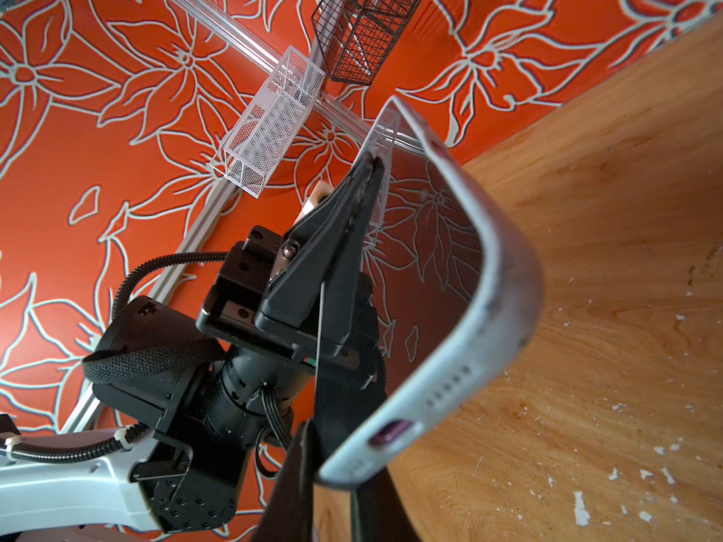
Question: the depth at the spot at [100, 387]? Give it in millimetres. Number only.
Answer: 186

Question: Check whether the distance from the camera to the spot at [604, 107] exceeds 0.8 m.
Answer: no

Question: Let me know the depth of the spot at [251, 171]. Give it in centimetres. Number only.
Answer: 61.5

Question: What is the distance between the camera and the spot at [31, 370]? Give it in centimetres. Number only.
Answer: 50.1

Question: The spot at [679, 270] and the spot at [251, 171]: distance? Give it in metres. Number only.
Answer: 0.627

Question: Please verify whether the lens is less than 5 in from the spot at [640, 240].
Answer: no

